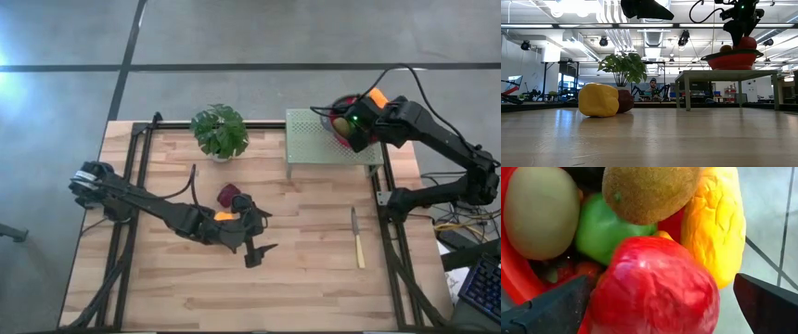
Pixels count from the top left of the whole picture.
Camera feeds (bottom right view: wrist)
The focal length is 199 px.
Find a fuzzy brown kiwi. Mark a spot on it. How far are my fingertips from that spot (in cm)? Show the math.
Where the fingertips would meet: at (667, 284), depth: about 10.9 cm
Fuzzy brown kiwi: at (652, 179), depth: about 11.6 cm
Ahead = object depth - fingertip depth = 11.6 - 10.9 = 0.7 cm
Right of the fingertips: about -0.8 cm
Down from the fingertips: about -6.0 cm
Straight-line distance = sqrt(ahead^2 + right^2 + down^2) = sqrt(0.7^2 + (-0.8)^2 + (-6.0)^2) = 6.1 cm
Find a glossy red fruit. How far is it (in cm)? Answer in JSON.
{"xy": [655, 297], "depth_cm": 9.2}
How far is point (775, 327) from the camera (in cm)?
7.8
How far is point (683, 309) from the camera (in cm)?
9.3
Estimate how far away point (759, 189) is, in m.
2.46
